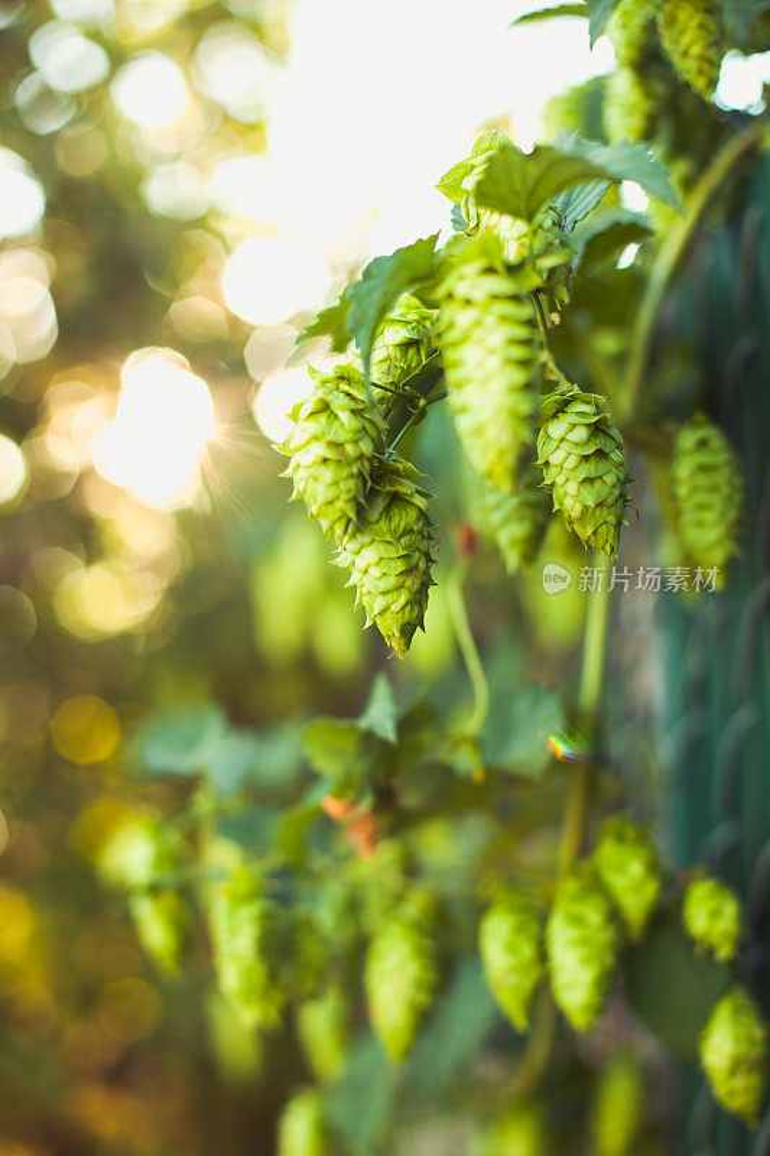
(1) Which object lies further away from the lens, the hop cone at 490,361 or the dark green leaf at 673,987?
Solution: The dark green leaf.
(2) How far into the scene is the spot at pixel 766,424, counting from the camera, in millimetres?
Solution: ~446 mm.
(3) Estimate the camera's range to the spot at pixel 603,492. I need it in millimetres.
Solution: ~279 mm.
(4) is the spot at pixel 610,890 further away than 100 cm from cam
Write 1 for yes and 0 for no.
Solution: 0
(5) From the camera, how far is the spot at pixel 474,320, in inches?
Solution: ~10.4 in.
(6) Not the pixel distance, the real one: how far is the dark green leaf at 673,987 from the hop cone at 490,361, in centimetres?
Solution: ~24.9 cm.
